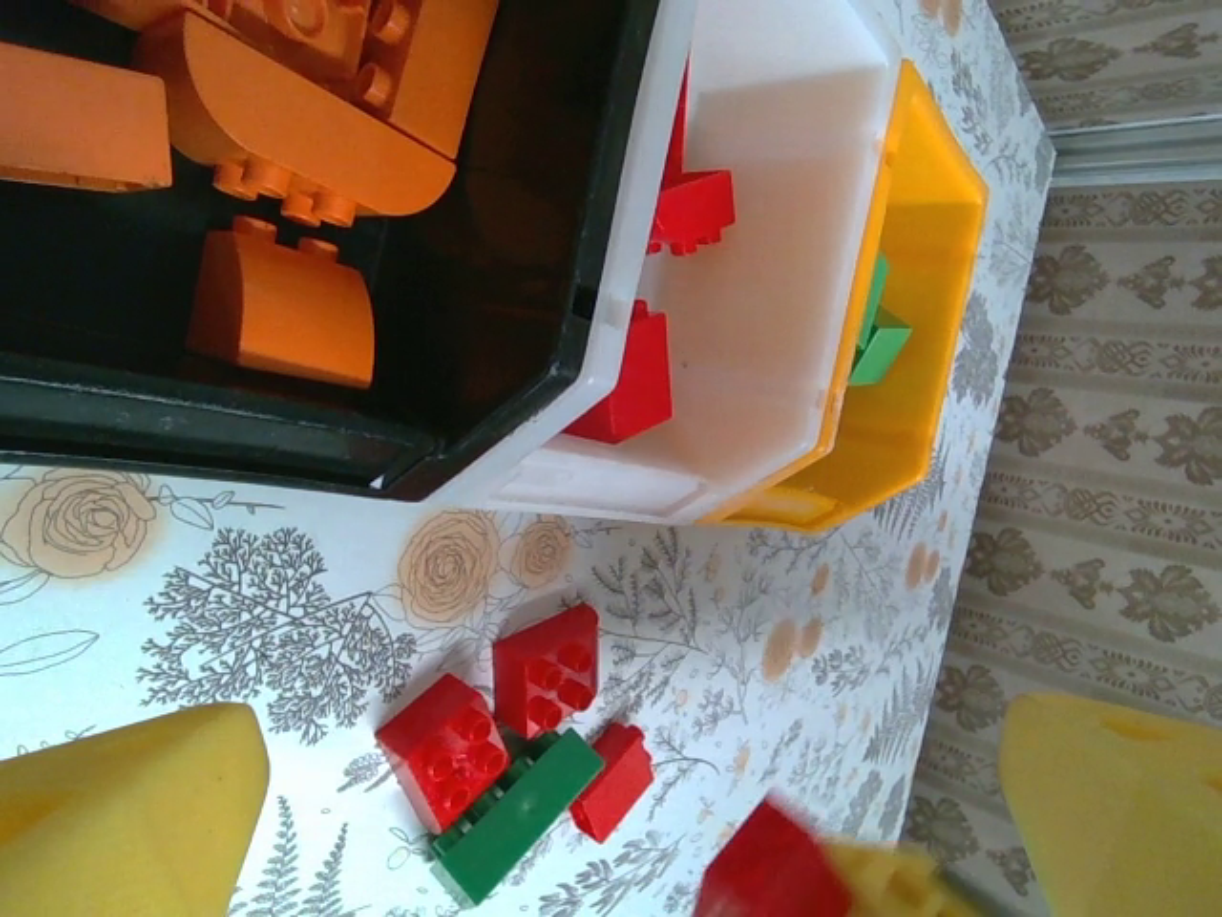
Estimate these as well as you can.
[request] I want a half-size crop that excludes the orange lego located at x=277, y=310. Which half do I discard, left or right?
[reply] left
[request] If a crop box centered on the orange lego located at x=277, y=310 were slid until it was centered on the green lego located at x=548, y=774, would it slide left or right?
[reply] right
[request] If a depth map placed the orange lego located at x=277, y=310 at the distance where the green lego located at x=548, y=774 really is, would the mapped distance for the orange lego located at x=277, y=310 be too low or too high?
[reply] too high
